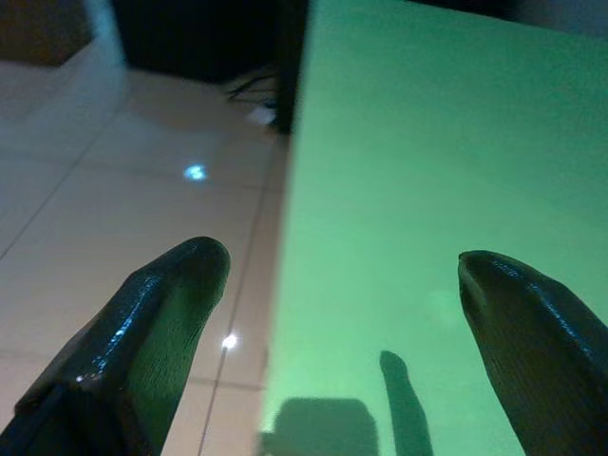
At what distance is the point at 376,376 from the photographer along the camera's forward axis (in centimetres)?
20.2

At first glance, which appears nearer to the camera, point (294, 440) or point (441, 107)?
point (294, 440)

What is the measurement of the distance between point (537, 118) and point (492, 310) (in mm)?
398

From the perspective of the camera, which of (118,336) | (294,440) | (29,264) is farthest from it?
(29,264)

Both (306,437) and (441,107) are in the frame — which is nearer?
(306,437)

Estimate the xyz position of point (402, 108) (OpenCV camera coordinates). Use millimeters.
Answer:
(93, -119, 376)

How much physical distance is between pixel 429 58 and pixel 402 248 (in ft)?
1.015

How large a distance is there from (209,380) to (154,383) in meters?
0.747

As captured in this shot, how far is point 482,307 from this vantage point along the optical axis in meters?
0.094

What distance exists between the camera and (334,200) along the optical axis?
28.3cm

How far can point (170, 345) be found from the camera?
7.3cm

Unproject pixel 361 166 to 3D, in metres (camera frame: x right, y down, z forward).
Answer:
(0.044, -0.051, 0.311)

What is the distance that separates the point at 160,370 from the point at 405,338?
0.174 meters

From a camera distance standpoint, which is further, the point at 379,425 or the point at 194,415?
the point at 194,415

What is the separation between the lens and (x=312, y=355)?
206mm

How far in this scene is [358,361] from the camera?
0.206 meters

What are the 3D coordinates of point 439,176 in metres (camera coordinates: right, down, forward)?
(0.109, -0.044, 0.315)

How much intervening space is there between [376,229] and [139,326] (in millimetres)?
220

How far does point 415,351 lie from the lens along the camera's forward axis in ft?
0.698

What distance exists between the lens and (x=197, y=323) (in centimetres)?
8.8

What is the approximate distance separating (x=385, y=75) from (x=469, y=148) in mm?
131

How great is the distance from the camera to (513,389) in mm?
78

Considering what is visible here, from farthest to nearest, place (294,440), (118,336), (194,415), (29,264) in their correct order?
(29,264), (194,415), (294,440), (118,336)
